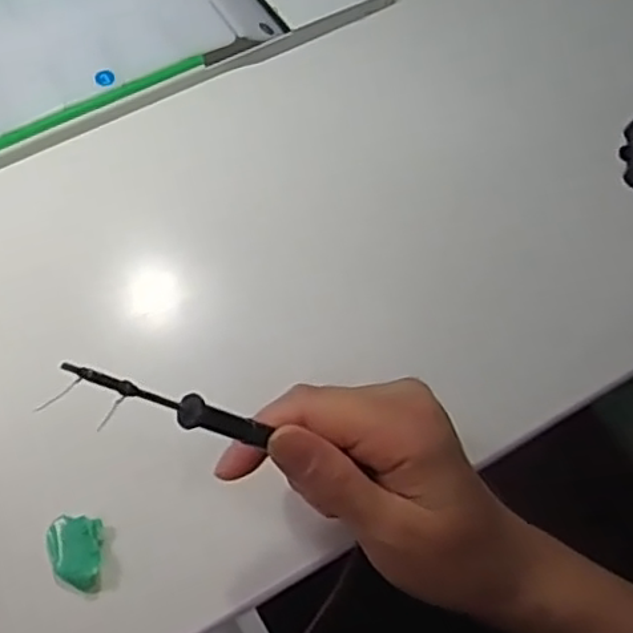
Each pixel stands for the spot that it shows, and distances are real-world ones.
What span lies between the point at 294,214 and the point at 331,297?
8.3 cm

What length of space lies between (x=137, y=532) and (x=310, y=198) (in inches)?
16.70

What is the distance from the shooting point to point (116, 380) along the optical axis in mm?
240

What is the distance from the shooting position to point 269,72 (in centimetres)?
65.7

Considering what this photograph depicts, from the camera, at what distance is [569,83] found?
586mm

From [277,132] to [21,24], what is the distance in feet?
0.965

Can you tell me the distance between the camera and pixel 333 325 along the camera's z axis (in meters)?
0.725

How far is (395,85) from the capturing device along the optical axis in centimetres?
64.7

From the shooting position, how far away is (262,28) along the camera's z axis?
47.3cm

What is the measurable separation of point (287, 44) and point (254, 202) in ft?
0.792

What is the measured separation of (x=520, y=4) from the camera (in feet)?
1.957

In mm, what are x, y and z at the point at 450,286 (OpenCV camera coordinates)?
(106, -30, 694)

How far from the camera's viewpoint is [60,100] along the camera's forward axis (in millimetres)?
410

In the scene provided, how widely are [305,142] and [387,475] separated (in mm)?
437

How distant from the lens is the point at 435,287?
700 millimetres

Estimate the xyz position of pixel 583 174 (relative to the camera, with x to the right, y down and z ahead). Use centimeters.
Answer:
(18.5, -10.7, 60.1)

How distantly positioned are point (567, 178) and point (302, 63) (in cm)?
22.6

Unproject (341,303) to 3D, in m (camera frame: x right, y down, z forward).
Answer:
(0.017, -0.015, 0.722)
